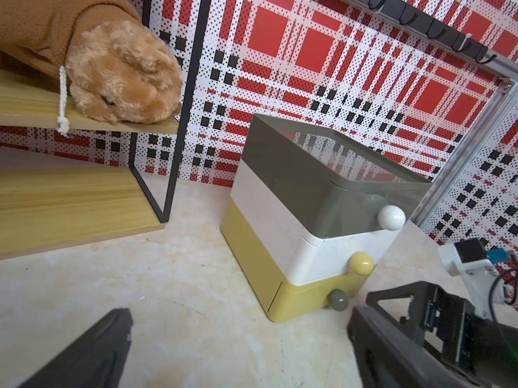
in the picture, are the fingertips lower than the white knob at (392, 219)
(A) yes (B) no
A
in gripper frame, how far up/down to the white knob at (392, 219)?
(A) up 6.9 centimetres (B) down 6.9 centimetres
B
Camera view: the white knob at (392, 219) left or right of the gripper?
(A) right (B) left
A
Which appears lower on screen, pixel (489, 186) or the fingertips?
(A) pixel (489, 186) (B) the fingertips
B
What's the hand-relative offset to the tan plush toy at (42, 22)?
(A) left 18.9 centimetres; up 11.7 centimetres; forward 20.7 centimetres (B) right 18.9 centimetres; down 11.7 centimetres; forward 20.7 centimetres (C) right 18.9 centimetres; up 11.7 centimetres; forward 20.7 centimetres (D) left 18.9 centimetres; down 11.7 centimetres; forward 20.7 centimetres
A
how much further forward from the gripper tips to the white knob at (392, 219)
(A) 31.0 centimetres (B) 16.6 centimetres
B
